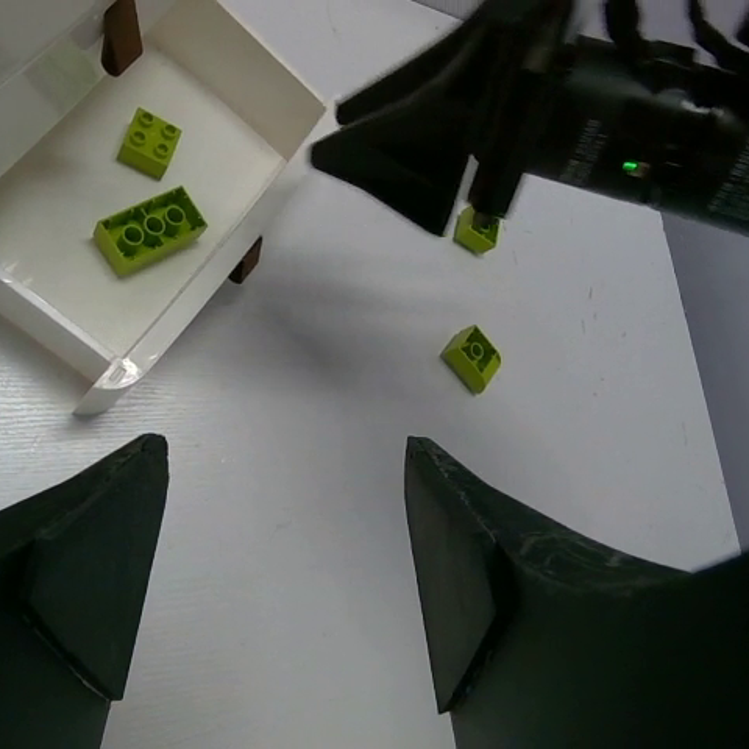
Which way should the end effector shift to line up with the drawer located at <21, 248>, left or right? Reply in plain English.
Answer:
Going by the photo, left.
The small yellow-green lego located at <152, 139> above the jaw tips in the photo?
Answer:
Yes.
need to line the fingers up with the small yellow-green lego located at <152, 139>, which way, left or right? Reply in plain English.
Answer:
For the small yellow-green lego located at <152, 139>, it's left.
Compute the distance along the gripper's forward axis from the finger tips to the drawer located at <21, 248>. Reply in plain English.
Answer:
That'd be 0.216 m.
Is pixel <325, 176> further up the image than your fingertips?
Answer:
Yes.
